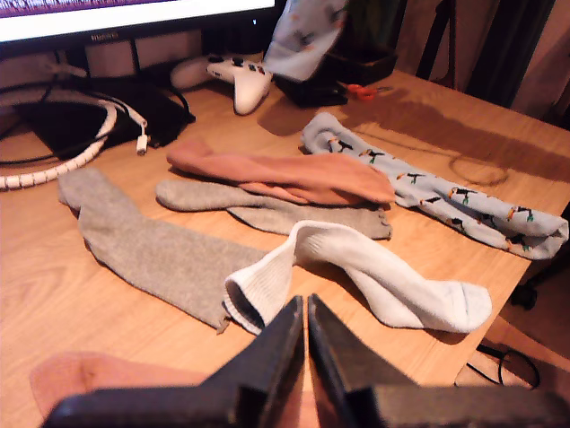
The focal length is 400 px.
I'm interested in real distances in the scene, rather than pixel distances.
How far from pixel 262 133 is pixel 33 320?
355 mm

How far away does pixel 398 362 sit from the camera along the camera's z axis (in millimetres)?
299

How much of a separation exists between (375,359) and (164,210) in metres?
0.357

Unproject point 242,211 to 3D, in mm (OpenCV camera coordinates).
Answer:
(-43, -3, 410)

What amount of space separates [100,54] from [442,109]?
1.769 feet

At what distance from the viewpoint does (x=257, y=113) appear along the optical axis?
23.90 inches

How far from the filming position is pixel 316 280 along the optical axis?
1.171 feet

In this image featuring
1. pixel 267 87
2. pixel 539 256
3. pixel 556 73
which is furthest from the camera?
pixel 556 73

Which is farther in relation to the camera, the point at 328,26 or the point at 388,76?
the point at 388,76

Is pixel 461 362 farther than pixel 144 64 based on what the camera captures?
No

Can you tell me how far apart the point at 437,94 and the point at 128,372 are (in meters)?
0.673

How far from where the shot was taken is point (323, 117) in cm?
49.4

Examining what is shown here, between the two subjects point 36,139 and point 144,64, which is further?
point 144,64

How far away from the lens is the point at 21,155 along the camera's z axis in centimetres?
46.9

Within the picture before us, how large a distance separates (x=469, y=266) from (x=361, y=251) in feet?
0.458

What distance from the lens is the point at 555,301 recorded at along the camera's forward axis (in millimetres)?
1380

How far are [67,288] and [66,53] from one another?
367 mm

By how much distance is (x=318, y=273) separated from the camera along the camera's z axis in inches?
14.33

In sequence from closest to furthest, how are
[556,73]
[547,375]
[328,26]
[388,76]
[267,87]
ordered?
[328,26], [267,87], [388,76], [547,375], [556,73]

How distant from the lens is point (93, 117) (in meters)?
0.523

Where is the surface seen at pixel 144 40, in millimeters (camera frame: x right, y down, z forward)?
(-220, -271, 646)

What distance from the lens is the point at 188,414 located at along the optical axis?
54 millimetres

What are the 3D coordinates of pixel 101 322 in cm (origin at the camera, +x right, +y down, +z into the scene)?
(-13.7, 8.1, 30.7)
